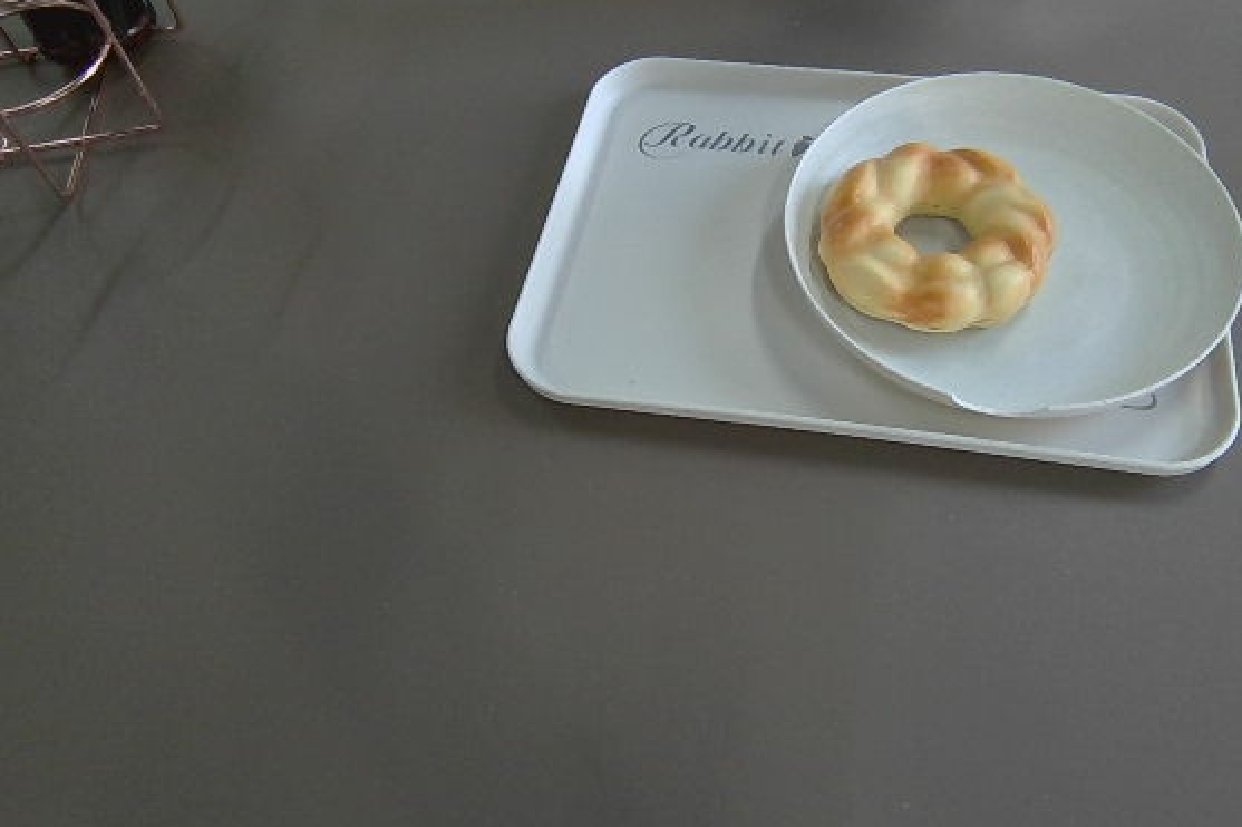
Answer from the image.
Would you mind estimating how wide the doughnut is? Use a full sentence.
To grasp the doughnut, the gripper must open about 9.8 centimetres.
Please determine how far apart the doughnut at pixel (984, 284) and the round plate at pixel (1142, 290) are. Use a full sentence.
Measured point to point, the doughnut at pixel (984, 284) and the round plate at pixel (1142, 290) are 8.0 centimetres apart.
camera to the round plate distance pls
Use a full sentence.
Looking through the camera, the round plate is about 45.9 centimetres away.
